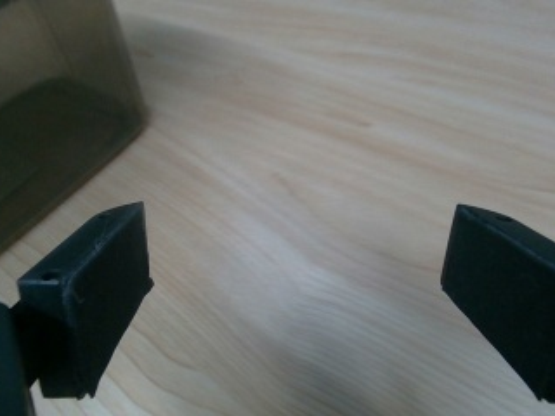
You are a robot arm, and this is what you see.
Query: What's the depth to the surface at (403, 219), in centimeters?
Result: The z-distance from the camera to the surface at (403, 219) is 17.3 centimeters.
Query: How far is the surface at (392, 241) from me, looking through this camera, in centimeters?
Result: In this image, the depth of the surface at (392, 241) is roughly 16.6 centimeters.
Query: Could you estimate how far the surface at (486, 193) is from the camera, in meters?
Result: Relative to the camera, the surface at (486, 193) sits at a depth of 0.178 meters.
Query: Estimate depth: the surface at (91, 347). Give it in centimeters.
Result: The camera is separated from the surface at (91, 347) by 6.9 centimeters.
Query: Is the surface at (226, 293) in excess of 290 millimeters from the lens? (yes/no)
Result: no
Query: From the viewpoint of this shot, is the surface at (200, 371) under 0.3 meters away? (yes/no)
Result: yes
